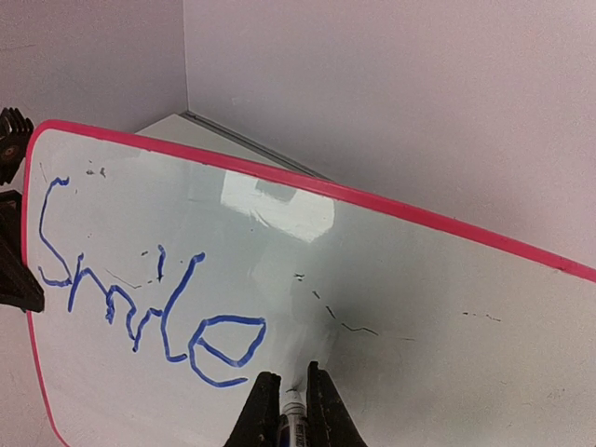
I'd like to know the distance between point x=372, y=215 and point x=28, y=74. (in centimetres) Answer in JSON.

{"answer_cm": 57.4}

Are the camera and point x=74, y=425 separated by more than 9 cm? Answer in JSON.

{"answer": true}

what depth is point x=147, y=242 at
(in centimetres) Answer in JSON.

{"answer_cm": 14.3}

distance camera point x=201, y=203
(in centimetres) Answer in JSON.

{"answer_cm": 13.3}

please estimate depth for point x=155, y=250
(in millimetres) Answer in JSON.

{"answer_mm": 143}

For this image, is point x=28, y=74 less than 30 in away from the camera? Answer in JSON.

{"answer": true}

